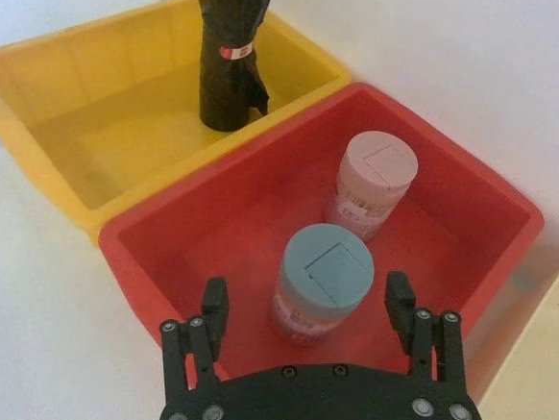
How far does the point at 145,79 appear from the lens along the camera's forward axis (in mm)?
371

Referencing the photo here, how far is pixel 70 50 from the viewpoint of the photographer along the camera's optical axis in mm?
307

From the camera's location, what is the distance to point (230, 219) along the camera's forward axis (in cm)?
29.7

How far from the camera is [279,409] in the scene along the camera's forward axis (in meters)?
0.102

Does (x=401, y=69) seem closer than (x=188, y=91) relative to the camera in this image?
Yes

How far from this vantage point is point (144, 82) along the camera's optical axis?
0.371 meters

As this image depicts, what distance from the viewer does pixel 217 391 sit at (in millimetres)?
109

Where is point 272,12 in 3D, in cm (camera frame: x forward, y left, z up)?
(36.0, 0.7, 19.1)

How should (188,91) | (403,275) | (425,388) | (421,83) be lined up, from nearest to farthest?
1. (425,388)
2. (403,275)
3. (421,83)
4. (188,91)

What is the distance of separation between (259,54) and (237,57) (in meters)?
0.094

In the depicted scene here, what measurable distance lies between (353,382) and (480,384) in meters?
0.125

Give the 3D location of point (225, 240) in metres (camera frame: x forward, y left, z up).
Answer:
(0.289, 0.041, -0.023)

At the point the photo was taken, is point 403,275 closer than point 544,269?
Yes

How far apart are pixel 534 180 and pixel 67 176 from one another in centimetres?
35.8

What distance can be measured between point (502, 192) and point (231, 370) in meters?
0.226

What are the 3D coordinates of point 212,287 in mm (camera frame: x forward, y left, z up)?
(167, 29, -34)

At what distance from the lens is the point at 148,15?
331 mm

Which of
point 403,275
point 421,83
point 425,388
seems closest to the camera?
point 425,388

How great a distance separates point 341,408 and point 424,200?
0.253m

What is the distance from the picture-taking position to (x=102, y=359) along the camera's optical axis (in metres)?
0.242

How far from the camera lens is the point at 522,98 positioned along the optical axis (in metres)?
0.243

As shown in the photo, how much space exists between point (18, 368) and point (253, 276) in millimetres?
155
